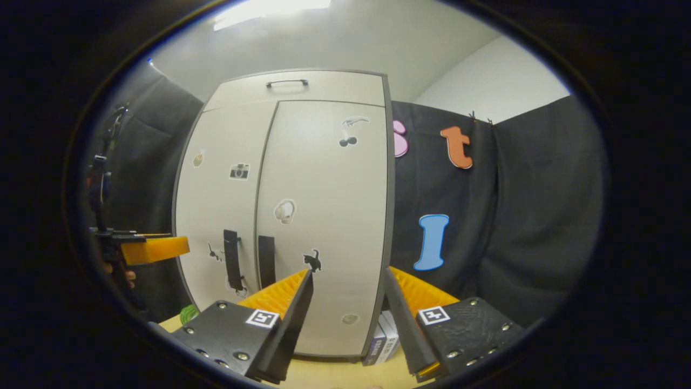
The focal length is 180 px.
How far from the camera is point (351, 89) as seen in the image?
0.36m

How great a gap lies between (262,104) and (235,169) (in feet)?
0.67

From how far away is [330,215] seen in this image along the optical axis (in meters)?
0.32

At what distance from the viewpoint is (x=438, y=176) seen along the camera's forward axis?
28.06 inches

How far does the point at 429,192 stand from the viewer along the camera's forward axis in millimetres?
710

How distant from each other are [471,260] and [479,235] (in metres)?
0.16

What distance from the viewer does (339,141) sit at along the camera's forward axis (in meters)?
0.34

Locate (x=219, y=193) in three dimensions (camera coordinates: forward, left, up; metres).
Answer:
(0.304, 0.275, 0.013)

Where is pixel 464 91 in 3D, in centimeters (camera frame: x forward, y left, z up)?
(105.6, -114.0, 117.3)

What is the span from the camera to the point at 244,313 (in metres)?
0.06

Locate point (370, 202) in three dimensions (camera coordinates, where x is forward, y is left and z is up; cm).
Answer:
(33.1, -4.7, -0.9)

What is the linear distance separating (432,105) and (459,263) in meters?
1.86

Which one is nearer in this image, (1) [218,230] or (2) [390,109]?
(1) [218,230]

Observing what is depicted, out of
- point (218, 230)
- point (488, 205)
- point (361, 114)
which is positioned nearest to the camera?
point (218, 230)

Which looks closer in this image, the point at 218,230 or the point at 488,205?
the point at 218,230

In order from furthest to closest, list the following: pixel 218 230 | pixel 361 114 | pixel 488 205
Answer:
pixel 488 205 > pixel 361 114 > pixel 218 230

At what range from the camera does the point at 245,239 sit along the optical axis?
29.9 centimetres

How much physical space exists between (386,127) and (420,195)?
461mm

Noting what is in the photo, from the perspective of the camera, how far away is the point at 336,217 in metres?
0.32

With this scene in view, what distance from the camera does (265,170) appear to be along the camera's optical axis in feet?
1.05

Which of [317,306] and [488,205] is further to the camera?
[488,205]

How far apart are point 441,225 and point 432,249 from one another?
135 millimetres

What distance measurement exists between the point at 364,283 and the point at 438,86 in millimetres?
2310
